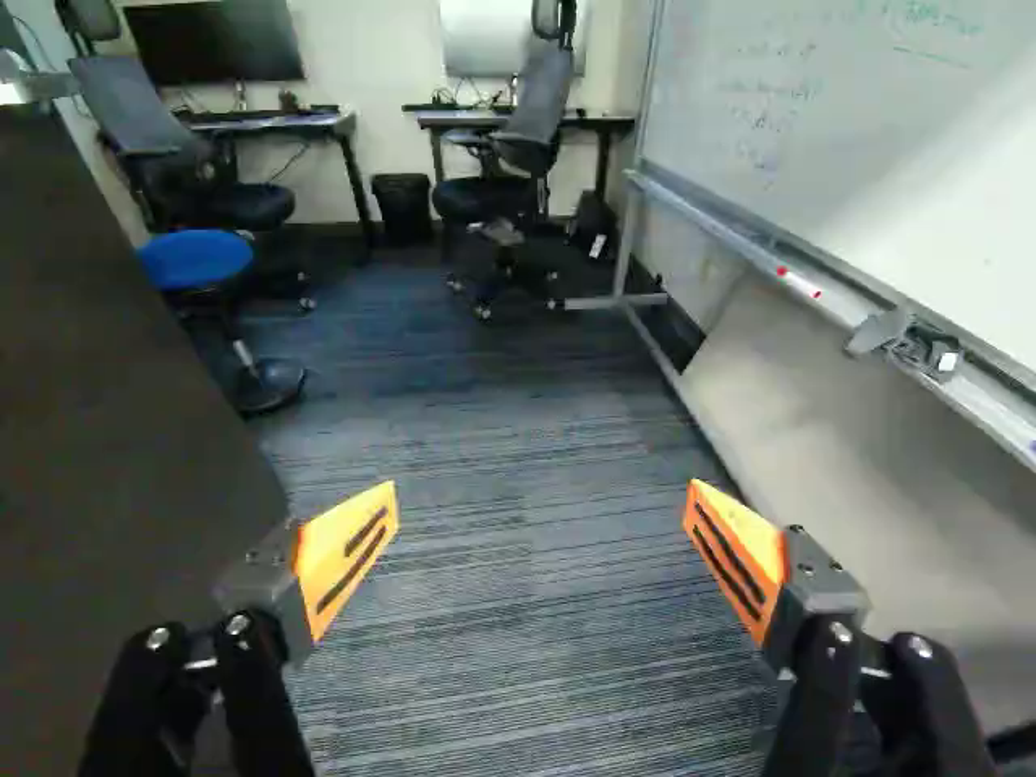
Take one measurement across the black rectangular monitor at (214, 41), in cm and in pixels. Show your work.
Physical span ≈ 82.3 cm
Endpoints: (138, 45), (295, 38)
Span in pixels = √((295 - 138)² + (45 - 38)²) = 157 px
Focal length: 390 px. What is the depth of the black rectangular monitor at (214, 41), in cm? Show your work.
Distance from the camera = focal length · physical span / span in pixels = 390 · 82.3 / 157 = 204.4 cm
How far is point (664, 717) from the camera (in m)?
0.813
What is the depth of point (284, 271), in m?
2.280
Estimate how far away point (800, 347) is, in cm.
104.1
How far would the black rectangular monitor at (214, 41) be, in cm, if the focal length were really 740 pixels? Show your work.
Distance from the camera = focal length · physical span / span in pixels = 740 · 82.3 / 157 = 387.9 cm
